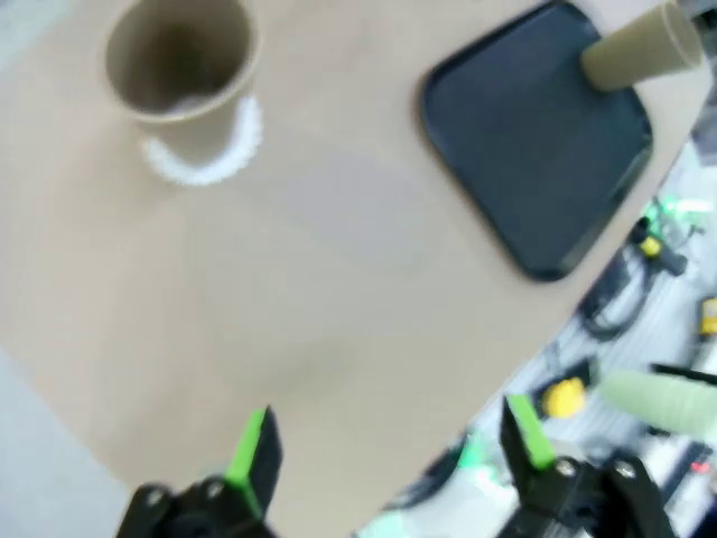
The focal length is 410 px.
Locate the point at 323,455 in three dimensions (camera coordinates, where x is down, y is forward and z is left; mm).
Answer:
(171, 363, 33)

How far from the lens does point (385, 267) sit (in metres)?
0.371

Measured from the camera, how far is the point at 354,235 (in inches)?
14.23

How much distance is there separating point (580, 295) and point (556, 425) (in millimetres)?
311

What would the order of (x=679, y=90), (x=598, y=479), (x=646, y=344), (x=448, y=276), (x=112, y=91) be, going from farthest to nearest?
(x=646, y=344), (x=679, y=90), (x=448, y=276), (x=112, y=91), (x=598, y=479)

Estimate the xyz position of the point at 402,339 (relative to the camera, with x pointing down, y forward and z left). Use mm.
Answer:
(59, 378, -42)

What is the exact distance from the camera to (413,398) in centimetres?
38.5

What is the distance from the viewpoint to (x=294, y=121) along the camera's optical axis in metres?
0.341

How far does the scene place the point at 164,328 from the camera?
12.62 inches

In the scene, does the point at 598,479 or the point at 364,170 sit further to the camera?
the point at 364,170

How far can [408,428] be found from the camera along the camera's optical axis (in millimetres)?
385

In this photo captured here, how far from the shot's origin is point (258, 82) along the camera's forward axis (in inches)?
12.98

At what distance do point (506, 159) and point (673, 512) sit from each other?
991 mm

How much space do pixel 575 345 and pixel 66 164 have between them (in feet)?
2.450

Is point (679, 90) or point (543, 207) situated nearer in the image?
point (543, 207)

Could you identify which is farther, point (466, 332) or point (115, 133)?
point (466, 332)

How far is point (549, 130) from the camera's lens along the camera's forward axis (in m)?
0.409

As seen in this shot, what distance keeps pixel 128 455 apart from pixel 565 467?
0.370 metres

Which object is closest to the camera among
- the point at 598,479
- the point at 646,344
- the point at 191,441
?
the point at 598,479

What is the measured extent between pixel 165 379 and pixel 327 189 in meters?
0.220

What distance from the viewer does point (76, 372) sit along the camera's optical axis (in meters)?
0.299

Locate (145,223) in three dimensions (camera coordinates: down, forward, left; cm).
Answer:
(-4.4, 31.2, 18.0)

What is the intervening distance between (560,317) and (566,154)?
0.622 feet
